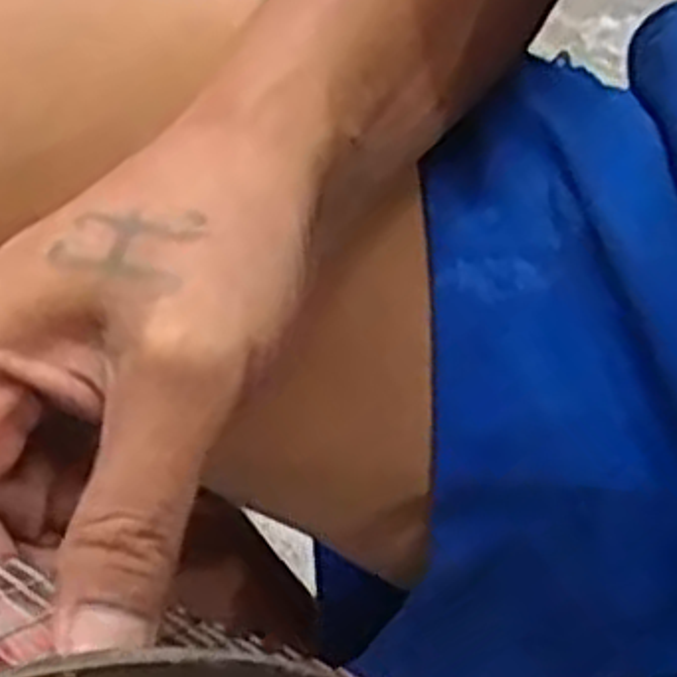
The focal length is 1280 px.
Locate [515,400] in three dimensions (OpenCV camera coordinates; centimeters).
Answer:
(5.0, 1.8, 37.3)

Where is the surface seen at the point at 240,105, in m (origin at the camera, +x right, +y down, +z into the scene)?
(-0.022, -0.052, 0.288)

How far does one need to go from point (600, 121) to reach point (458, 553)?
5.48 inches

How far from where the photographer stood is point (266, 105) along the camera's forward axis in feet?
0.940

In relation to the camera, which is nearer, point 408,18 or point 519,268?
point 408,18

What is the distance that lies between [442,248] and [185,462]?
0.514ft

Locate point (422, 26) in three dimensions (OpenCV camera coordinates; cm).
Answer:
(2.1, -8.0, 33.6)

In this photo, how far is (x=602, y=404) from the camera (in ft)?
1.245

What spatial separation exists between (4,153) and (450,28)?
12.1cm

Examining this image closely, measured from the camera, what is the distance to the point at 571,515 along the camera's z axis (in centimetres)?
38.2

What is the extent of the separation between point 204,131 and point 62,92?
0.062m

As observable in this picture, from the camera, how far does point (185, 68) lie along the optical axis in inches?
13.44

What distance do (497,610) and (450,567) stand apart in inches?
0.88

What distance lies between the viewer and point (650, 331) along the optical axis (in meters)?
0.392

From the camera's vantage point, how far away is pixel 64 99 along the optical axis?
32.1 centimetres

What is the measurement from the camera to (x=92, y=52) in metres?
0.329

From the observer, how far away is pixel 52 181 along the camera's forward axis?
31.5 centimetres

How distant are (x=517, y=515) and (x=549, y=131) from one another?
11.4cm

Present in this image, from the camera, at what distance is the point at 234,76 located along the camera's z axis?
300 mm
